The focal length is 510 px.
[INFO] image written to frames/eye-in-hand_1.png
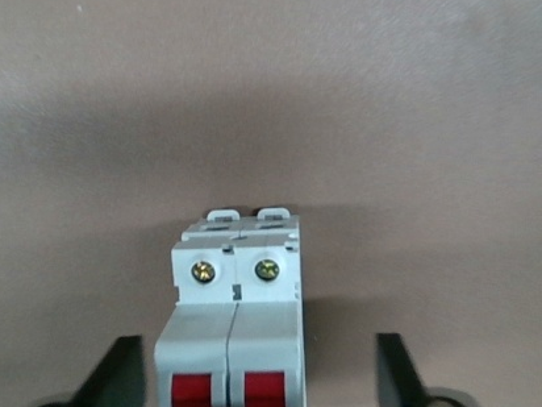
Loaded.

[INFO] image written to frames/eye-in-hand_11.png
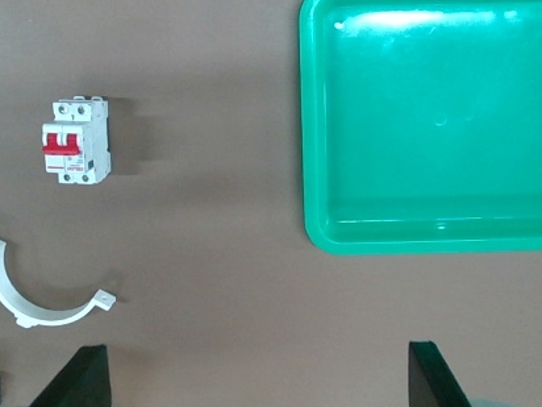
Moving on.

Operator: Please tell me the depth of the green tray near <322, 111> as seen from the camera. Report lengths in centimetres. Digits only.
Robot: 48.2
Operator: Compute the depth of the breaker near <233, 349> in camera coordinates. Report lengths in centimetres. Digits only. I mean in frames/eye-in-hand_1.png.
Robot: 12.8
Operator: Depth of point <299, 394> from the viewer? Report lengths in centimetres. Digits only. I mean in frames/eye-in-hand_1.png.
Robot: 13.0
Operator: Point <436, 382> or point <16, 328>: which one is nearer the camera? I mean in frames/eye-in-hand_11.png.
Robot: point <436, 382>
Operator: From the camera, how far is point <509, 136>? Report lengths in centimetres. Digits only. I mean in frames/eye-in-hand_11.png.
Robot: 49.4
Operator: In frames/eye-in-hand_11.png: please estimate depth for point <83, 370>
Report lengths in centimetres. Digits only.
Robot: 13.7
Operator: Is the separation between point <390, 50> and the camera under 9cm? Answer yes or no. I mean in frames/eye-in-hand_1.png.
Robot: no
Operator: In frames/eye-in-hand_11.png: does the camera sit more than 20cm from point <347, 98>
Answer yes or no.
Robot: yes
